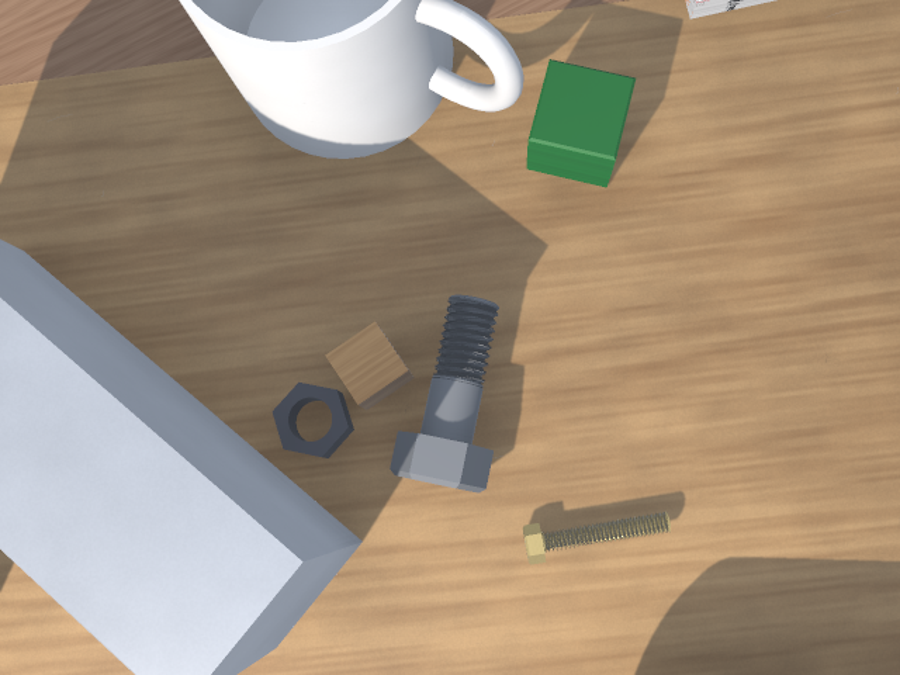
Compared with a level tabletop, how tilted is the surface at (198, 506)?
about 0 degrees

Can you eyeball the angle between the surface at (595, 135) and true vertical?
about 90 degrees

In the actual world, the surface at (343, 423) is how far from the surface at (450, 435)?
about 4 cm

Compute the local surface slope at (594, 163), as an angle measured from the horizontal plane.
about 90 degrees

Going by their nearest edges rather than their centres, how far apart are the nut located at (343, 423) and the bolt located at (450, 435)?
about 2 cm

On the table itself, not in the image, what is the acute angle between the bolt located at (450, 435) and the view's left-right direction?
about 78 degrees

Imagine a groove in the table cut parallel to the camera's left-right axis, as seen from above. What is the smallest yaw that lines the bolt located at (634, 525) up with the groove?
about 9 degrees

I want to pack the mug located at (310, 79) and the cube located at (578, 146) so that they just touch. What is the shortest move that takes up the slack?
about 1 cm

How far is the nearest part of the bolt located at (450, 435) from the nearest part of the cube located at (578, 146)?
about 6 cm

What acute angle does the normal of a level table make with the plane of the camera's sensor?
about 80 degrees

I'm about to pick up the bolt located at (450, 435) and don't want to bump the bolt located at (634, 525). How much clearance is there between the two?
about 2 cm

